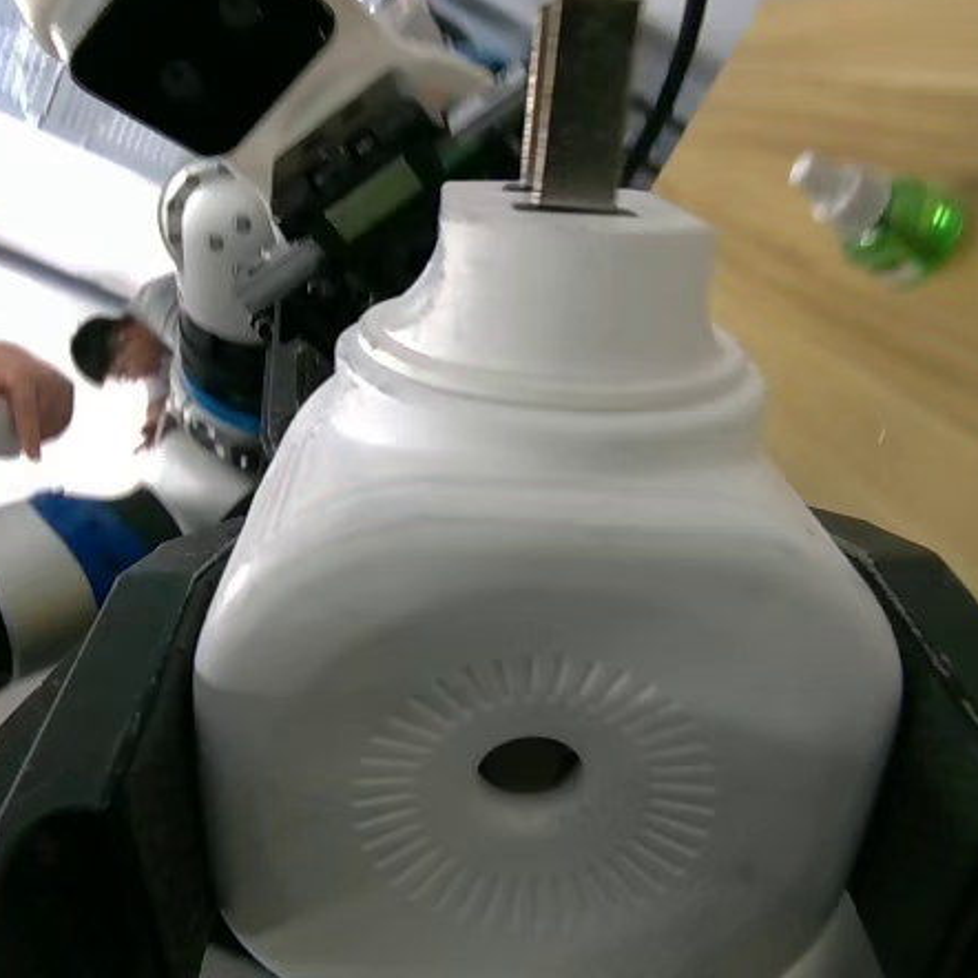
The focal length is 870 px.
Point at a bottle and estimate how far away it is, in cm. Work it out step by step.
Pixel: (901, 226)
Opposite edges: (792, 167), (951, 256)
Apparent size = √((951 - 792)² + (256 - 167)²) = 182 px
Real size ≈ 8.4 cm
Distance = focal length × real size / apparent size = 870 × 8.4 / 182 = 40.2 cm
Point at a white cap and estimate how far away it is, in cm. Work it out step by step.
Pixel: (852, 198)
Opposite edges: (790, 173), (883, 214)
Apparent size = √((883 - 790)² + (214 - 173)²) = 102 px
Real size ≈ 4.6 cm
Distance = focal length × real size / apparent size = 870 × 4.6 / 102 = 39.2 cm
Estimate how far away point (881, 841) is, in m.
0.071
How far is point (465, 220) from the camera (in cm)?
6.6
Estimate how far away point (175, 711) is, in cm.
6.7
